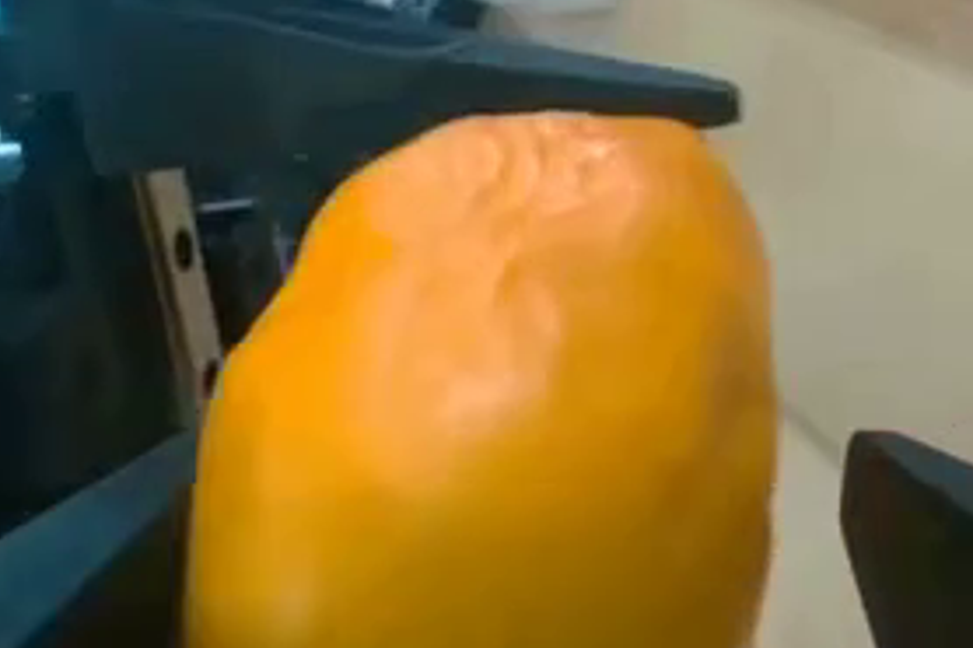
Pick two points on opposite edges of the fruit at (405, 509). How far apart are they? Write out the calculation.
Real size: about 4.1 cm
Endpoints: (194, 509), (768, 509)
Size in the image = 768 - 194 = 574 px
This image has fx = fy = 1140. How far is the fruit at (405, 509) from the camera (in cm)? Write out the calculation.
Depth = focal length * real size / size in the image = 1140 * 4.1 / 574 = 8.1 cm
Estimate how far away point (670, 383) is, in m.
0.078
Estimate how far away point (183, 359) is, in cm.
15.8
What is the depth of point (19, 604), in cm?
6.9
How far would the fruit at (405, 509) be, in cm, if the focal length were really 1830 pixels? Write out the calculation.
Depth = focal length * real size / size in the image = 1830 * 4.1 / 574 = 13.1 cm
